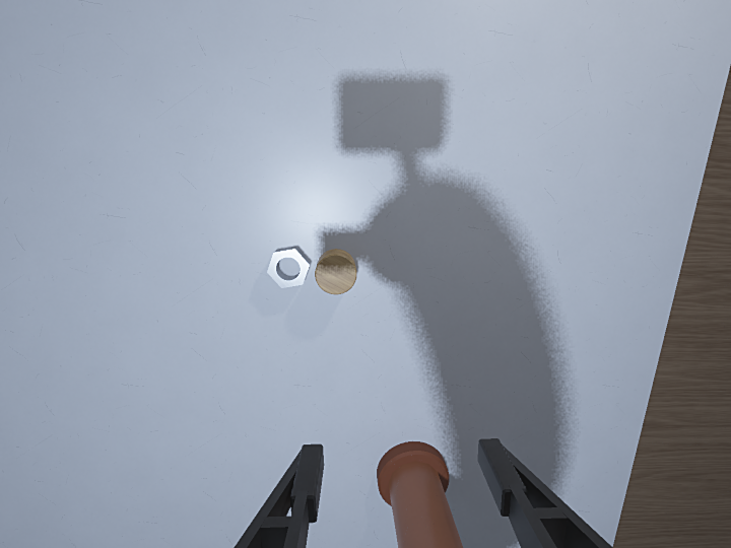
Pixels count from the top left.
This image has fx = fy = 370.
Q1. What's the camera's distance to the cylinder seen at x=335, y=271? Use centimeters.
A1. 37 centimeters.

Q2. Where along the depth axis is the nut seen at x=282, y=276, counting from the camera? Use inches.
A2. 15 inches.

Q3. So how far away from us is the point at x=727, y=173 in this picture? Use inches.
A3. 42 inches.

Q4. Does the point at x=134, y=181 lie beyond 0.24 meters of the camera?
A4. Yes.

